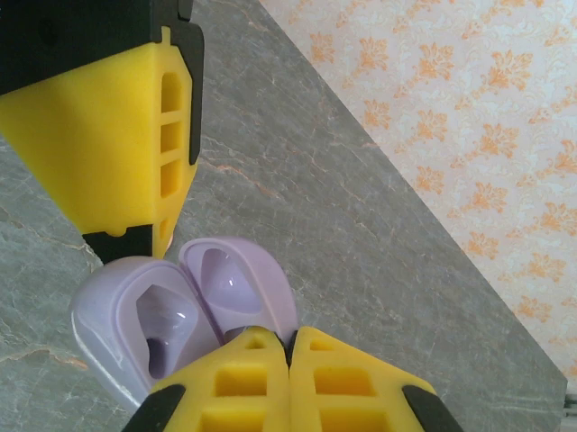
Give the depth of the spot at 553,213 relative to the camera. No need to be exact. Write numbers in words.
Fifty centimetres

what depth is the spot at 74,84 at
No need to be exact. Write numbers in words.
Nine centimetres

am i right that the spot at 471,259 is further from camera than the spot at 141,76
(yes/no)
Yes

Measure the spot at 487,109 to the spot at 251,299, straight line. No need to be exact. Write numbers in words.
Fifty-one centimetres

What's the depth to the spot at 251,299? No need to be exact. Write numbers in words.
Eight centimetres

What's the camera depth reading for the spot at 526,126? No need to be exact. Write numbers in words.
Forty-seven centimetres

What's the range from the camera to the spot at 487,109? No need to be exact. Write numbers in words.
Forty-eight centimetres

